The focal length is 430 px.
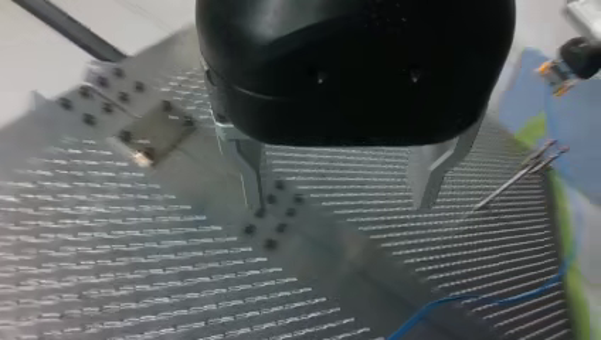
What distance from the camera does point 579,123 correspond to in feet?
4.352

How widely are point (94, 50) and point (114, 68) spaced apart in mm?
84

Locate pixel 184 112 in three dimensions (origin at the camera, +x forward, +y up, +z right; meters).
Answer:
(0.546, 0.090, -0.153)

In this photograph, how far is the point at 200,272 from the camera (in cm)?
41.6

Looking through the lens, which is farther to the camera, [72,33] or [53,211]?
[72,33]

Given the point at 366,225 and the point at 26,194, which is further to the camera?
the point at 366,225

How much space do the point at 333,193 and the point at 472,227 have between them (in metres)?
0.281

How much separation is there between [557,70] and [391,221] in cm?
52.8

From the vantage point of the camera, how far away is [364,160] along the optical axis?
0.686 meters

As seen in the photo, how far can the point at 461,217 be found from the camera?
0.726 metres

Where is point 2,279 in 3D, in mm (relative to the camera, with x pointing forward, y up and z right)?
(327, -73, -231)

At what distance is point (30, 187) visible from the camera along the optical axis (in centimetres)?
38.5

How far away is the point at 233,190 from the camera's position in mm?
504

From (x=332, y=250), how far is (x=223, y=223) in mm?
140

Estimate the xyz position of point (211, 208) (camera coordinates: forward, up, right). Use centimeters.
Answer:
(47.1, -2.8, -10.2)

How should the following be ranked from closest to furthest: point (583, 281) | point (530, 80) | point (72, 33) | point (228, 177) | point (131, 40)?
point (228, 177) → point (72, 33) → point (131, 40) → point (583, 281) → point (530, 80)

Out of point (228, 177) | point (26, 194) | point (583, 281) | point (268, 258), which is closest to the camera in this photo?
point (26, 194)

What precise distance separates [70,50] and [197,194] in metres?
0.267

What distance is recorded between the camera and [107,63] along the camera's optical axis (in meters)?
0.565

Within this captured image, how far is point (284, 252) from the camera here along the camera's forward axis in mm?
484

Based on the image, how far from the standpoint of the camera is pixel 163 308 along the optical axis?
378mm

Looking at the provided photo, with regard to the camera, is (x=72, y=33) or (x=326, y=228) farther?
(x=72, y=33)

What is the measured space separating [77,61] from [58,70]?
3.5 centimetres
